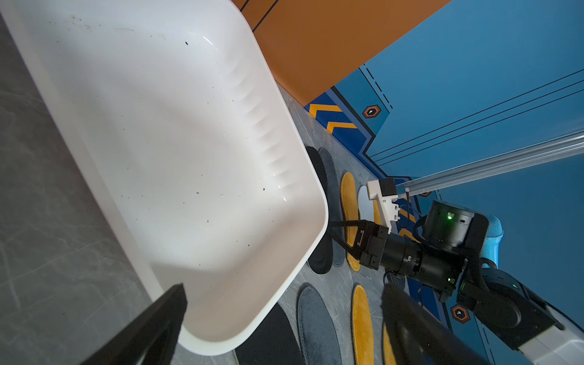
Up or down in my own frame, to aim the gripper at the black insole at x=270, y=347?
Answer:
Go down.
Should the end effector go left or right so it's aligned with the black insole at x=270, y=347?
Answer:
Easy: left.
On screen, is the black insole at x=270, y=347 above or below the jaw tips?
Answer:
In the camera image, the black insole at x=270, y=347 is below the jaw tips.
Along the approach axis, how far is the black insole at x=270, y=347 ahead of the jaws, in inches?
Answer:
Roughly 3 inches.
